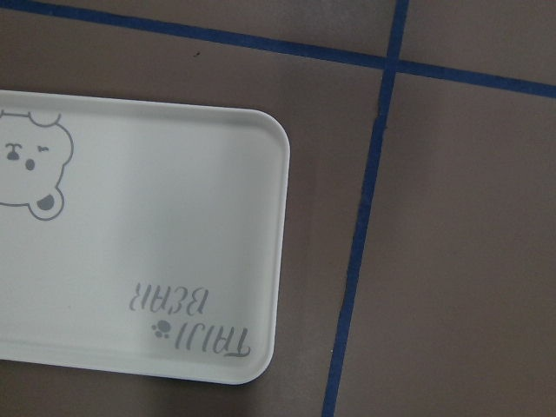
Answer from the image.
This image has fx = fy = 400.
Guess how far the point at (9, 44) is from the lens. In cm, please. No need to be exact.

34 centimetres.

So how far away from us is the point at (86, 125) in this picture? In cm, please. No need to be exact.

34 centimetres.

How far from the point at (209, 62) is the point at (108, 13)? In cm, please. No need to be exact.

10 centimetres.

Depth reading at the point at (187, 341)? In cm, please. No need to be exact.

34 centimetres.

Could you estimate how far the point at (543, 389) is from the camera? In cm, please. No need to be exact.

33 centimetres.

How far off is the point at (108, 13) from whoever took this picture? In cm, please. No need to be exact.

34 centimetres.

